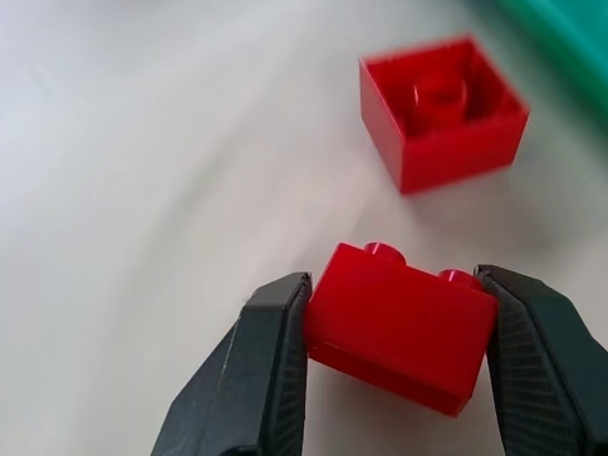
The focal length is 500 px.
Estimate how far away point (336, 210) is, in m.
0.14
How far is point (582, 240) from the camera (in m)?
0.13
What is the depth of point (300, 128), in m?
0.16
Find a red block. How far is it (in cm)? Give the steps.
Position in the image: (445, 121)
Endpoints: (370, 130), (513, 91)
Size in pixels = sqrt((513 - 370)^2 + (130 - 91)^2) = 148 px
Actual size ≈ 4.0 cm
Distance from the camera = focal length * actual size / size in pixels = 500 * 4.0 / 148 = 13.5 cm
